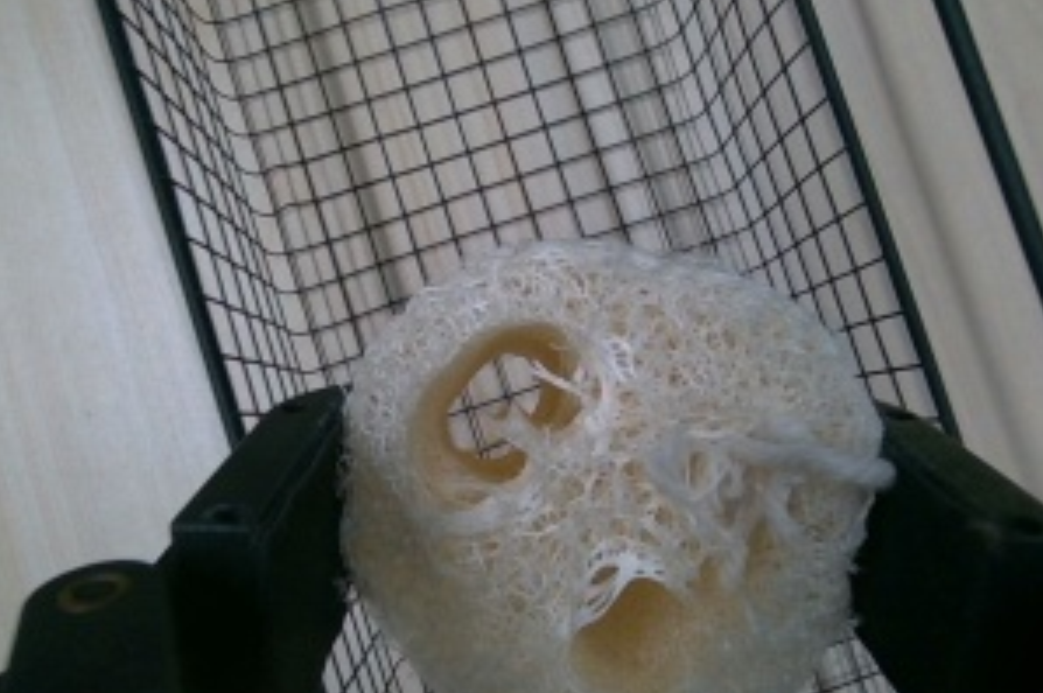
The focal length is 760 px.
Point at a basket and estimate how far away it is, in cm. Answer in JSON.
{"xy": [404, 117], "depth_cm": 24.3}
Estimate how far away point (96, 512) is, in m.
0.237
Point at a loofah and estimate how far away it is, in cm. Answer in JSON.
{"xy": [600, 568], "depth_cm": 7.2}
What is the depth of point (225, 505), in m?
0.069
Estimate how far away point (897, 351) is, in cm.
24.0
